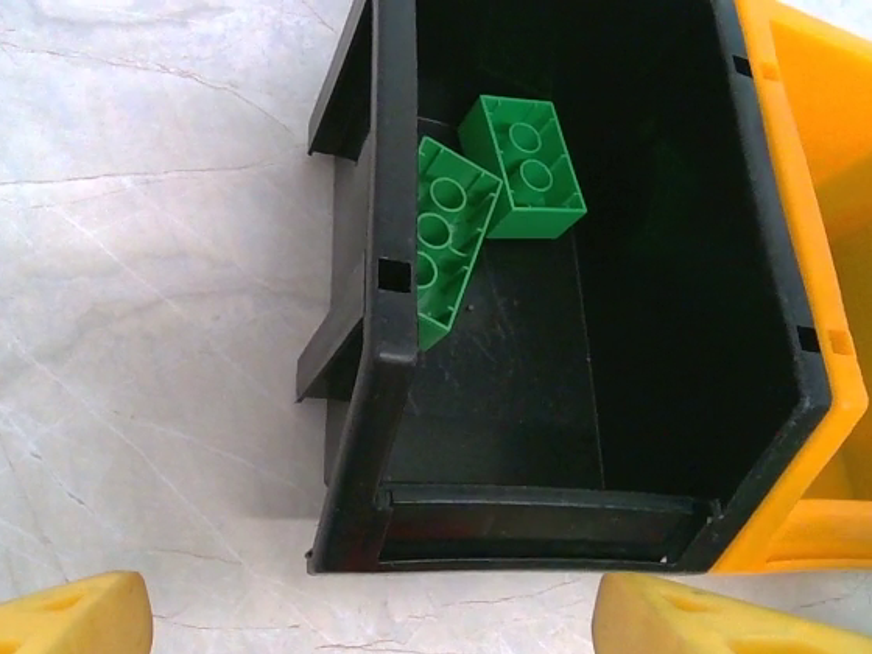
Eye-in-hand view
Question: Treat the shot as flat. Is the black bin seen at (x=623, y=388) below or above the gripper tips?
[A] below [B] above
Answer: [B] above

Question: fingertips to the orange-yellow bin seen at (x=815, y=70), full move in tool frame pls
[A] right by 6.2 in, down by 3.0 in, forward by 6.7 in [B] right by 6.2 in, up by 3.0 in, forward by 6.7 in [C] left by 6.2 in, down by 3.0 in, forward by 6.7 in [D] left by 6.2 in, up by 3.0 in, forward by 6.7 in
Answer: [B] right by 6.2 in, up by 3.0 in, forward by 6.7 in

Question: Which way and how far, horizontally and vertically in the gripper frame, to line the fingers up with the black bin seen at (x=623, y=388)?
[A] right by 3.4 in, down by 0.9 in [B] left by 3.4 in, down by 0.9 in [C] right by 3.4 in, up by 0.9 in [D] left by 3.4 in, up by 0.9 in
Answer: [A] right by 3.4 in, down by 0.9 in

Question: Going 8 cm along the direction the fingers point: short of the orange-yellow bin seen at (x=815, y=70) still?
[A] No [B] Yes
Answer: [B] Yes

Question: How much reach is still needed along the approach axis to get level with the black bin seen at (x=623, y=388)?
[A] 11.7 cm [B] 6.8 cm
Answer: [A] 11.7 cm

